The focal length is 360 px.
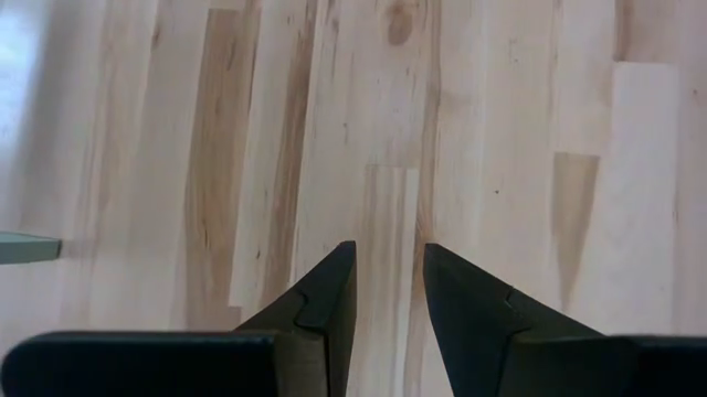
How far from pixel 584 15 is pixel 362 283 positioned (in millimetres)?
256

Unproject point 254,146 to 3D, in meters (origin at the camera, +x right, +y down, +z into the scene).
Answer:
(-0.077, -0.043, 0.273)

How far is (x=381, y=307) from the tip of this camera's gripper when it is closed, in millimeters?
158

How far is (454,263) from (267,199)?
203mm

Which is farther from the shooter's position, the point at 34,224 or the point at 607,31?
the point at 34,224

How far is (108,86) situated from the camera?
11.30 inches

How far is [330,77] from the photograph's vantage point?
0.273m

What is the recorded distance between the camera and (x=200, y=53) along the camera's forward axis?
0.928 feet

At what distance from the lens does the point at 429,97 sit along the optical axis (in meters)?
0.266

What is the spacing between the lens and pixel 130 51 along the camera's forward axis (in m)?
0.288

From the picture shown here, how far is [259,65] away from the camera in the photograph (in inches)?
10.96

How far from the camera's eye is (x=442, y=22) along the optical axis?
27.0 cm

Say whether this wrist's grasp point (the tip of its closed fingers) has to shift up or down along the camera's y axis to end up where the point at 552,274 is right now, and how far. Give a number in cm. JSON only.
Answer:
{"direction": "down", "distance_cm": 3.1}

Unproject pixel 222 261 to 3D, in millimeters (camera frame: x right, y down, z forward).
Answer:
(-100, 45, 268)

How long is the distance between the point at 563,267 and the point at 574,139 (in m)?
0.092

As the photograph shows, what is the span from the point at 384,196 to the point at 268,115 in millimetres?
109

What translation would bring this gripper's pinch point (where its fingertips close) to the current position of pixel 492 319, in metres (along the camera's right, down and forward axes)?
(0.015, 0.002, -0.045)

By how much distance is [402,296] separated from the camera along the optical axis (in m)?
0.256

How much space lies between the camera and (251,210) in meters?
0.270

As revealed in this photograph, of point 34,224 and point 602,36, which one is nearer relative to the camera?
point 602,36

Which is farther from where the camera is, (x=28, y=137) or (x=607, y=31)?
(x=28, y=137)

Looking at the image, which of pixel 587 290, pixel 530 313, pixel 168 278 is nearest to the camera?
pixel 530 313

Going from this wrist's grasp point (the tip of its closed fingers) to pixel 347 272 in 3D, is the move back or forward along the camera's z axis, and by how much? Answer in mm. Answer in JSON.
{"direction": "back", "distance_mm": 25}

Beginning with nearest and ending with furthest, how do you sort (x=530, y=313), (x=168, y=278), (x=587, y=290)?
1. (x=530, y=313)
2. (x=587, y=290)
3. (x=168, y=278)

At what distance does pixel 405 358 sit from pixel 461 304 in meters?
0.198

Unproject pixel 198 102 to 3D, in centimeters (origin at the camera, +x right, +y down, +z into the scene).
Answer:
(-12.4, -7.9, 28.0)

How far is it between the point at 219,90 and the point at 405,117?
0.147 metres
